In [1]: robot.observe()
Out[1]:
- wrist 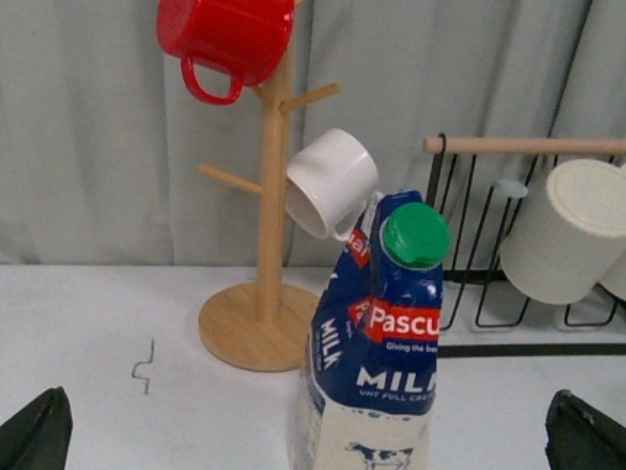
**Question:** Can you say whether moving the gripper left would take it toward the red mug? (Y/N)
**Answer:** Y

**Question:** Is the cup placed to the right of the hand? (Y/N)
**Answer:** Y

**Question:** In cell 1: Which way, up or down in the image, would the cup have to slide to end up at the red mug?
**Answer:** up

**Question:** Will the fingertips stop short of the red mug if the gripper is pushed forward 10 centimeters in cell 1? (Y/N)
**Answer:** Y

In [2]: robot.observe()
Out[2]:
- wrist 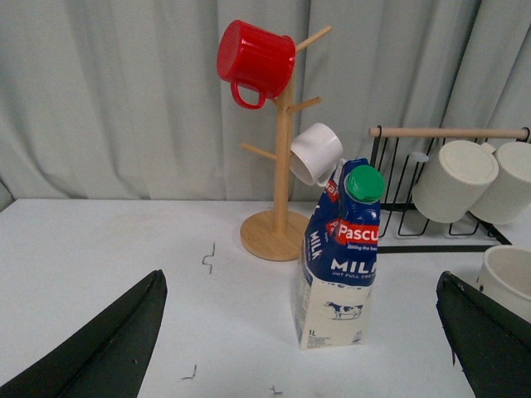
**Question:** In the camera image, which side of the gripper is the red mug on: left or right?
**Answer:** left

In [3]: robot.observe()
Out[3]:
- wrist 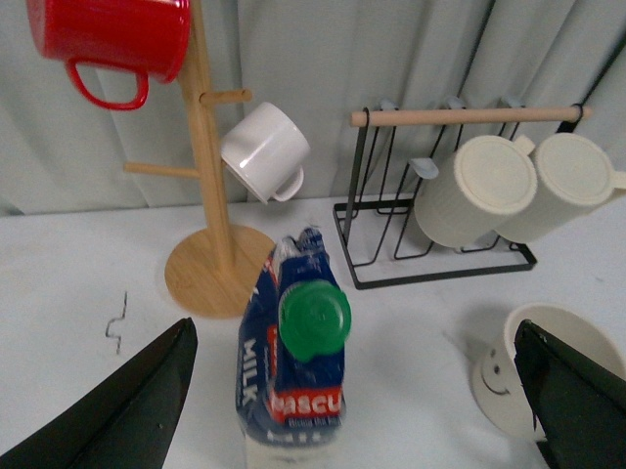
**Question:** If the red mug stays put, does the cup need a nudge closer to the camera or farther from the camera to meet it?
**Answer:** closer

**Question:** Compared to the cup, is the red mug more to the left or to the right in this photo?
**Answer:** left

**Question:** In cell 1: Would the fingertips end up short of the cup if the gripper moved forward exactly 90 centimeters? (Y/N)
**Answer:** N

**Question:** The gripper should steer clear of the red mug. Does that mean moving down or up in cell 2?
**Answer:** down

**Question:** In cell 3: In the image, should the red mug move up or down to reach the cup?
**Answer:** down

